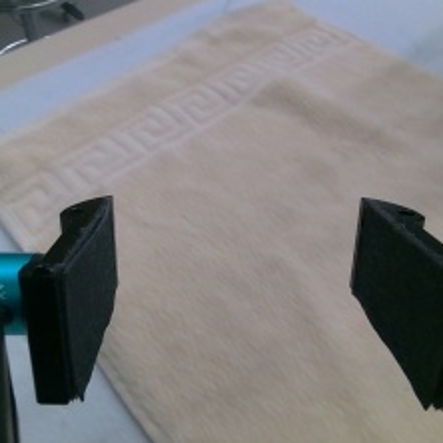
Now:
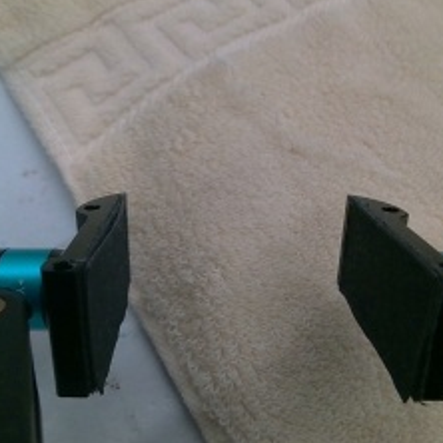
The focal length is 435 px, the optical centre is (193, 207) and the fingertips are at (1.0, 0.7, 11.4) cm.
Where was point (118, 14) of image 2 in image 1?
[51, 164]
